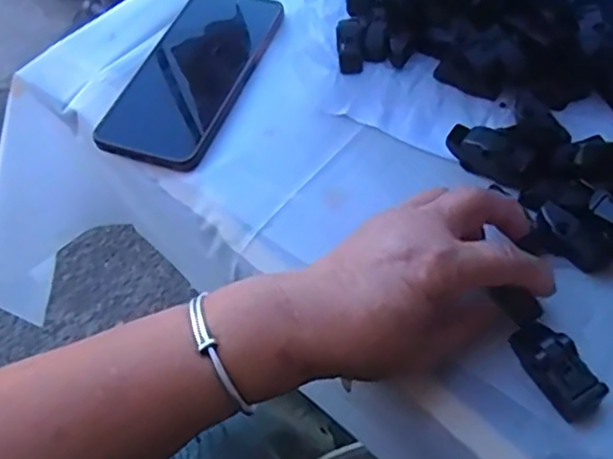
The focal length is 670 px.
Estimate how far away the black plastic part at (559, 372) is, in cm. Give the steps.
Endpoints: (524, 325), (593, 413)
True size ≈ 5.7 cm
Apparent size = √((593 − 524)² + (413 − 325)²) = 112 px
Depth = focal length × true size ÷ apparent size = 670 × 5.7 ÷ 112 = 34.1 cm
